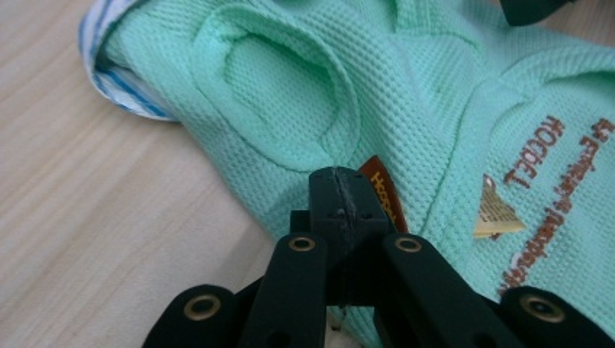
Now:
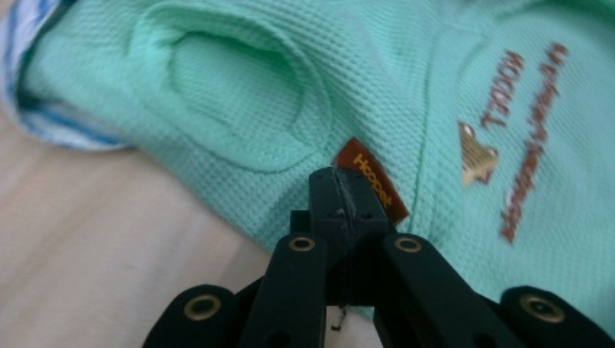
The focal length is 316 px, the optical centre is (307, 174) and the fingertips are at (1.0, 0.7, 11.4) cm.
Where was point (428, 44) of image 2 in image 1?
[468, 88]
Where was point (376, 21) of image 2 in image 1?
[421, 59]
